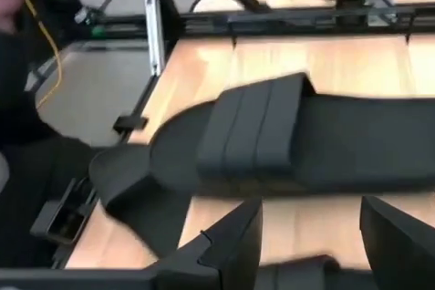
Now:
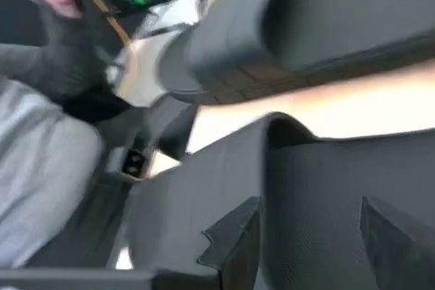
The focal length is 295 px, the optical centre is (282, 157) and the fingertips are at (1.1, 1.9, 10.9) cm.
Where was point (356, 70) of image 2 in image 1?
[362, 189]
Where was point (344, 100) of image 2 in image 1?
[351, 213]
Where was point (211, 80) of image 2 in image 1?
[216, 180]
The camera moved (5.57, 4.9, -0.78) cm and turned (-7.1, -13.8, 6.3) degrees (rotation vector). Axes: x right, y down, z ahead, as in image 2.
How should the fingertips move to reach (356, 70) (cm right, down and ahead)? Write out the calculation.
In image 1: (362, 189)
Lens distortion: small
Without the rotation = (362, 189) rotated by (7.1, 13.8, -6.3) degrees = (446, 140)
Parallax in x = 446 - 356 = 90 px
Pixels from centre = 446 - 282 = 164 px
Depth = (focal length * move right - pixels from centre * move ahead) / parallax = (295 * 5.57 - 164 * (-0.78)) / 90 = (1643.15 - (-127.92)) / 90 = 1771.07 / 90 = 19.7 cm
Right of the camera = (x - centre x) * depth / focal length = (356 - 282) * 19.7 / 295 = 4.9 cm
Down from the camera = (y - centre y) * depth / focal length = (70 - 157) * 19.7 / 295 = -5.8 cm
From the fingertips = (right, down, depth) - fingertips = (4.9, -5.8, 19.7) - (1.1, 1.9, 10.9) = (3.8, -7.7, 8.8) cm
Would closing now pinch that exact spot? no
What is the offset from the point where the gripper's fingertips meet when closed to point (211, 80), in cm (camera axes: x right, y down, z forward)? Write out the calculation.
In image 1: (216, 180)
Lens distortion: small
Without the rotation = (216, 180) rotated by (7.1, 13.8, -6.3) degrees = (289, 146)
Parallax in x = 289 - 211 = 78 px
Pixels from centre = 289 - 282 = 7 px
Depth = (focal length * move right - pixels from centre * move ahead) / parallax = (295 * 5.57 - 7 * (-0.78)) / 78 = (1643.15 - (-5.46)) / 78 = 1648.61 / 78 = 21.1 cm
Right of the camera = (x - centre x) * depth / focal length = (211 - 282) * 21.1 / 295 = -5.1 cm
Down from the camera = (y - centre y) * depth / focal length = (80 - 157) * 21.1 / 295 = -5.5 cm
From the fingertips = (right, down, depth) - fingertips = (-5.1, -5.5, 21.1) - (1.1, 1.9, 10.9) = (-6.2, -7.4, 10.2) cm
Would closing now pinch that exact spot? no
